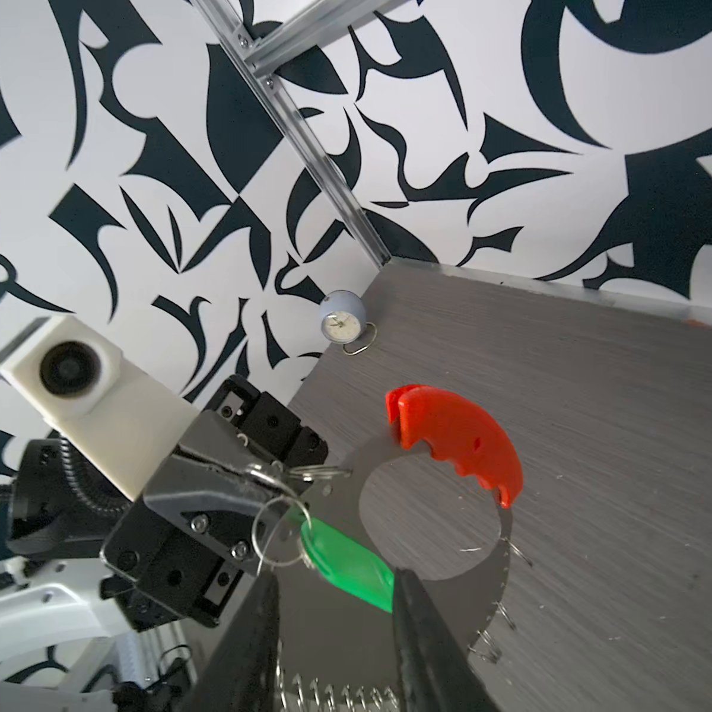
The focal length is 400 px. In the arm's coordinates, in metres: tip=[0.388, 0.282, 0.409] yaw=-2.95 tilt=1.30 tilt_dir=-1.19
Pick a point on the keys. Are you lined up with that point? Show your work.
Keys: at (350, 564)
Where the gripper would land if lowered vertically: (388, 614)
Gap right in the picture ≈ -0.007 m
Gap up in the picture ≈ 0.012 m
Picture right, in the arm's axes = (cos(yaw), sin(yaw)) = (cos(-2.95), sin(-2.95)) = (-0.982, -0.190)
Picture up, in the arm's axes = (-sin(yaw), cos(yaw)) = (0.190, -0.982)
Move = gap right * picture right + gap up * picture up = -0.007 * (-0.982, -0.190) + 0.012 * (0.190, -0.982) = (0.009, -0.010) m
New position = tip + move = (0.388, 0.282) + (0.009, -0.010) = (0.397, 0.272) m
Distance to move = sqrt(0.009^2 + (-0.010)^2) = 0.013 m
Lined up (within 0.02 m)? 0.013 < 0.02, so yes
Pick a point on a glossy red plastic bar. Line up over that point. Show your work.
Glossy red plastic bar: at (454, 441)
Where the gripper would land if lowered vertically: (388, 614)
Gap right in the picture ≈ 0.021 m
Gap up in the picture ≈ 0.060 m
Picture right, in the arm's axes = (cos(yaw), sin(yaw)) = (cos(-2.95), sin(-2.95)) = (-0.982, -0.190)
Picture up, in the arm's axes = (-sin(yaw), cos(yaw)) = (0.190, -0.982)
Move = gap right * picture right + gap up * picture up = 0.021 * (-0.982, -0.190) + 0.060 * (0.190, -0.982) = (-0.009, -0.063) m
New position = tip + move = (0.388, 0.282) + (-0.009, -0.063) = (0.379, 0.219) m
Distance to move = sqrt((-0.009)^2 + (-0.063)^2) = 0.064 m
Lined up already (within 0.02 m)? 0.064 >= 0.02, so no
